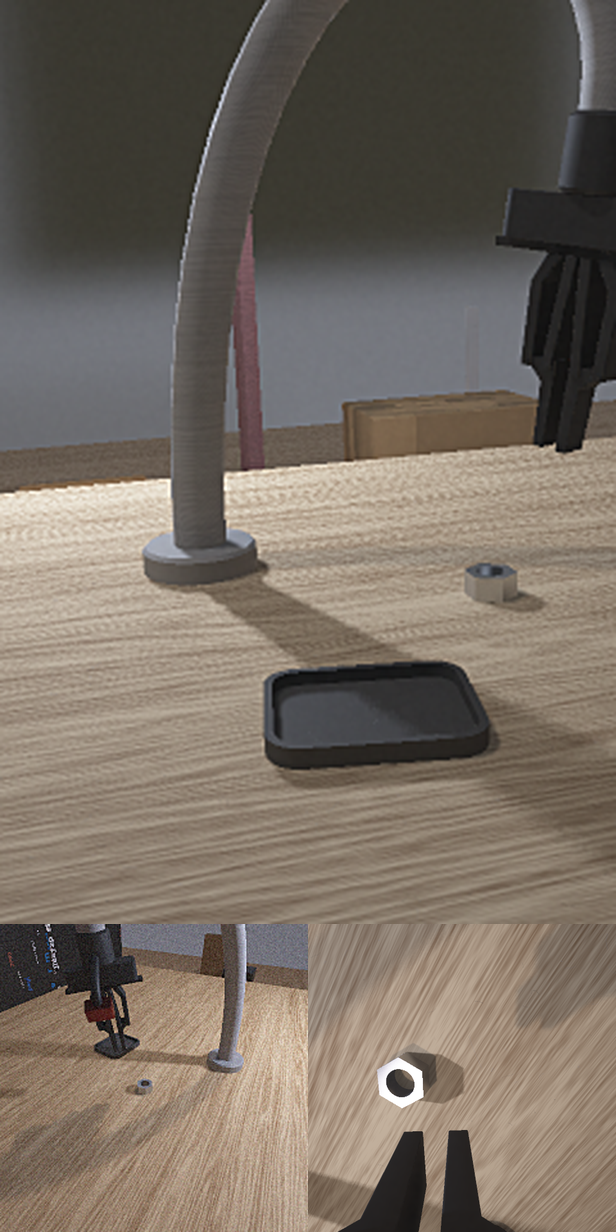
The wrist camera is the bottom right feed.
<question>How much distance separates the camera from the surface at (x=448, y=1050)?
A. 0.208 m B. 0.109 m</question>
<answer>A. 0.208 m</answer>
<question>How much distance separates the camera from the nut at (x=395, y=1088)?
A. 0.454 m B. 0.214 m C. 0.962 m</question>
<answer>B. 0.214 m</answer>
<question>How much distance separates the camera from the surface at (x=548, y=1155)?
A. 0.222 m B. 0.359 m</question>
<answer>A. 0.222 m</answer>
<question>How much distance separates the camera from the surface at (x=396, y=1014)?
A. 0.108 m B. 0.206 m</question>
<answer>B. 0.206 m</answer>
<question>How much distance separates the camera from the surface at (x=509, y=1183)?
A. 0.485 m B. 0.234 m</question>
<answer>B. 0.234 m</answer>
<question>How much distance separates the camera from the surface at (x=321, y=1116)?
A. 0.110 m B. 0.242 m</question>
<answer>B. 0.242 m</answer>
